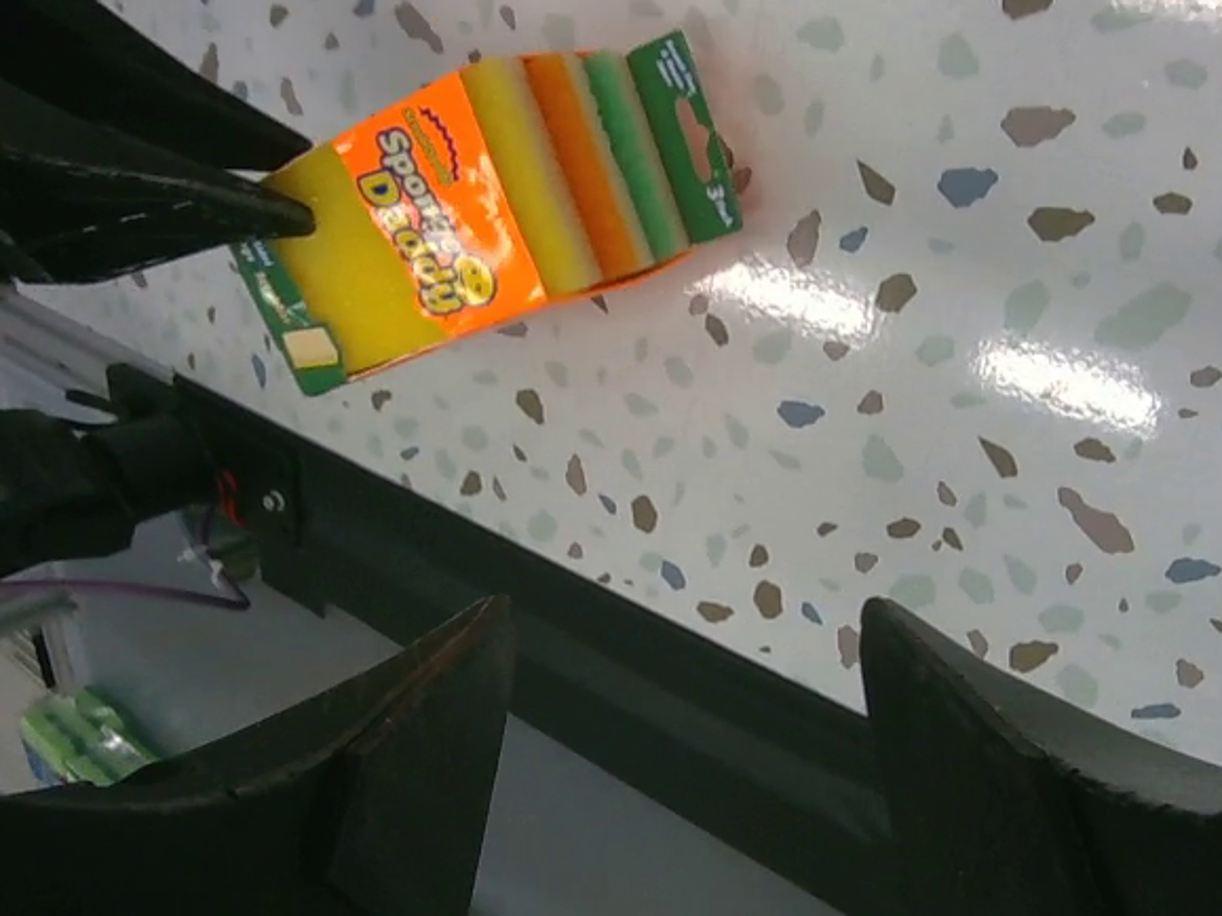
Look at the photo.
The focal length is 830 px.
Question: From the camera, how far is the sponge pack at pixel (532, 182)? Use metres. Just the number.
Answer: 0.244

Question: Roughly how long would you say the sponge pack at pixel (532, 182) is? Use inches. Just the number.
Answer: 6.7

